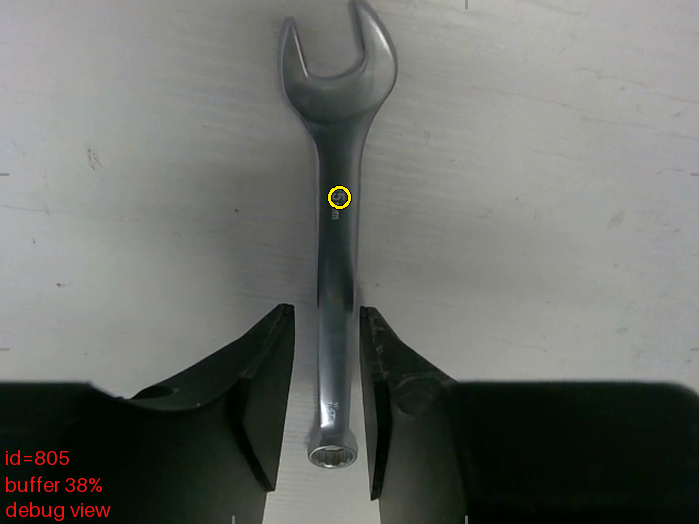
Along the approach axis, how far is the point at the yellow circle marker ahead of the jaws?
18 mm.

